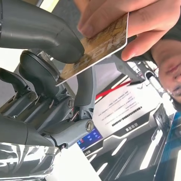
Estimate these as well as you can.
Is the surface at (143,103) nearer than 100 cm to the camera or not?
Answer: No.
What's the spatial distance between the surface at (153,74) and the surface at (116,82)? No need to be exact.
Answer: That's roughly 204 cm.
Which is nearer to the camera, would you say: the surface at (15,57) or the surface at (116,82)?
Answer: Closer: the surface at (15,57)
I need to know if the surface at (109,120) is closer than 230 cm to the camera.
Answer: No.
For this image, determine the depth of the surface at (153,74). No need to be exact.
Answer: The surface at (153,74) sits about 136 cm away.
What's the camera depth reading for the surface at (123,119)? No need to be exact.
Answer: Depth: 327 cm.
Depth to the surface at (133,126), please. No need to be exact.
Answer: Estimated at 324 cm.
